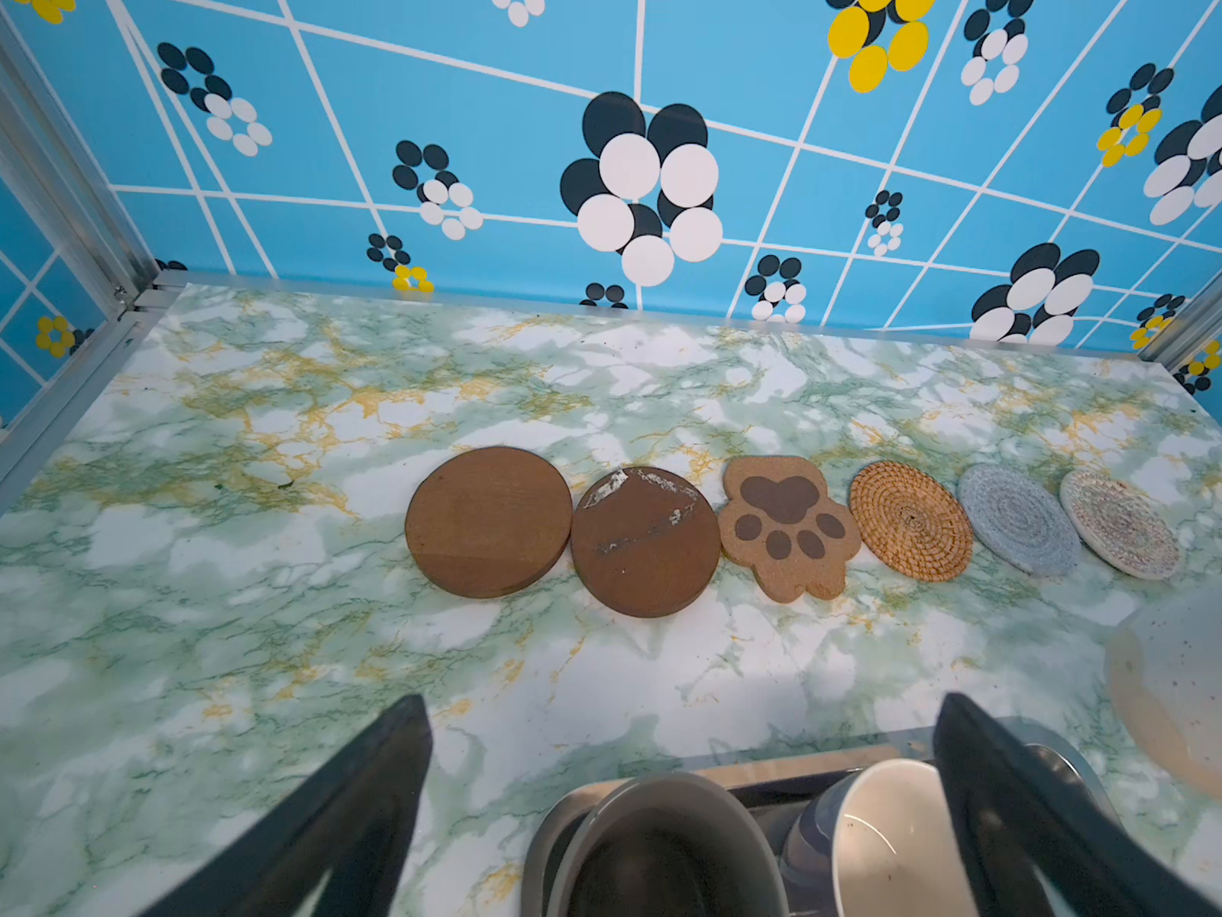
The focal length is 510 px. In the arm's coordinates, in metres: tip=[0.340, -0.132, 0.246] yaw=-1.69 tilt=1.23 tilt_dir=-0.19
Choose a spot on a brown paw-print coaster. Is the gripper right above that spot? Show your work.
Brown paw-print coaster: at (787, 525)
Going straight down, the gripper lands at: (606, 834)
Error right in the picture ≈ 0.134 m
Error up in the picture ≈ 0.197 m
Picture right, in the arm's axes = (cos(yaw), sin(yaw)) = (cos(-1.69), sin(-1.69)) = (-0.119, -0.993)
Picture up, in the arm's axes = (-sin(yaw), cos(yaw)) = (0.993, -0.119)
Move = error right × picture right + error up × picture up = 0.134 × (-0.119, -0.993) + 0.197 × (0.993, -0.119) = (0.180, -0.157) m
Goal = tip + move = (0.340, -0.132) + (0.180, -0.157) = (0.520, -0.289) m
Distance to move = √(0.180² + (-0.157)²) = 0.239 m
Lined up (within 0.02 m)? 0.239 ≥ 0.02, so no
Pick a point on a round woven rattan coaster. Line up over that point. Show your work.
Round woven rattan coaster: at (908, 519)
Going straight down, the gripper lands at: (606, 834)
Error right in the picture ≈ 0.243 m
Error up in the picture ≈ 0.214 m
Picture right, in the arm's axes = (cos(yaw), sin(yaw)) = (cos(-1.69), sin(-1.69)) = (-0.119, -0.993)
Picture up, in the arm's axes = (-sin(yaw), cos(yaw)) = (0.993, -0.119)
Move = error right × picture right + error up × picture up = 0.243 × (-0.119, -0.993) + 0.214 × (0.993, -0.119) = (0.184, -0.267) m
Goal = tip + move = (0.340, -0.132) + (0.184, -0.267) = (0.524, -0.399) m
Distance to move = √(0.184² + (-0.267)²) = 0.324 m
Lined up before the move (within 0.02 m)? 0.324 ≥ 0.02, so no
